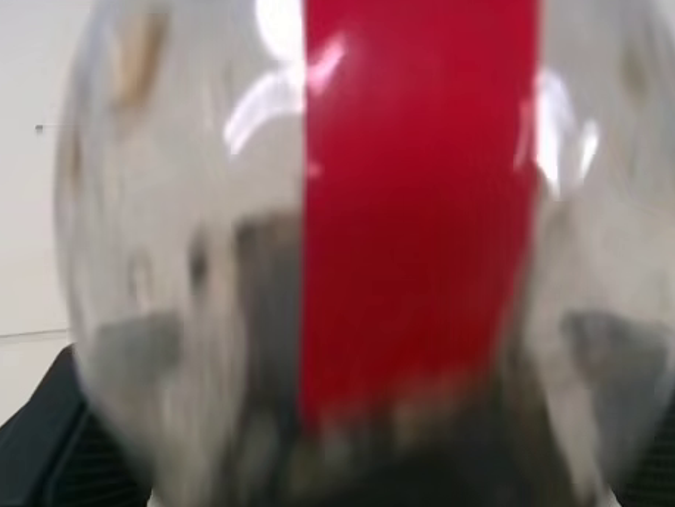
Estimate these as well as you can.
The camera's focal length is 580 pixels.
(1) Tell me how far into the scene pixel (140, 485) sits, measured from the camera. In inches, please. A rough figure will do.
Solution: about 3 inches
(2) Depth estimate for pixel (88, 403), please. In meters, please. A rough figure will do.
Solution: about 0.06 meters
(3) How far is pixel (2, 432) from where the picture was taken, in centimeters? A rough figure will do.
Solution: about 6 centimeters
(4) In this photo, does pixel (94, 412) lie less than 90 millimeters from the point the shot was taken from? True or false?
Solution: true
